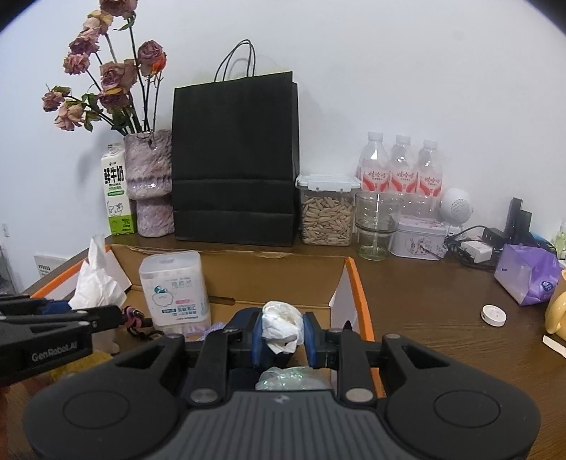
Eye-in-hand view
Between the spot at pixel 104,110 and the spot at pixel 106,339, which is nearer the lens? spot at pixel 106,339
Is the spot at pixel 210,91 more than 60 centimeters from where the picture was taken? No.
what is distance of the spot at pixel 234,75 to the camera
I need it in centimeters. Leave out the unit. 53
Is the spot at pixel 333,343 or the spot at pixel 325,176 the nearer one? spot at pixel 333,343
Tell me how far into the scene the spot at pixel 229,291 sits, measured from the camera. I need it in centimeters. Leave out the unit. 32
